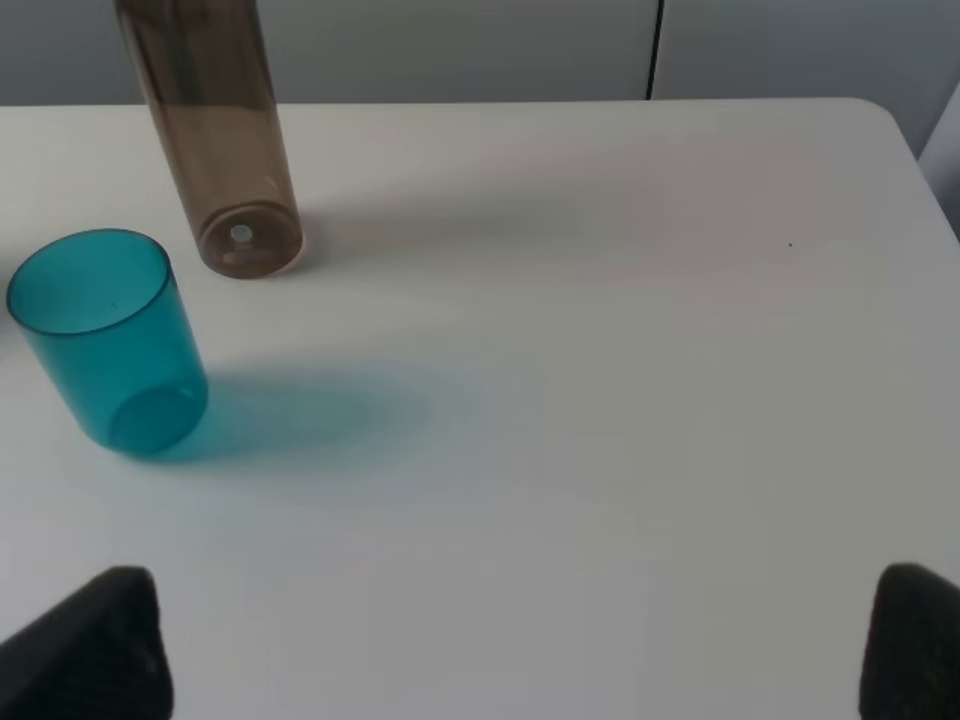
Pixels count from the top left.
How long do you think the teal cup at (95,303) is? I need it in cm.
~11 cm
For a 4.1 cm opening, is the teal cup at (95,303) narrow enough?
No
How far from the camera would you say the teal cup at (95,303) is? I need it in cm.
~44 cm
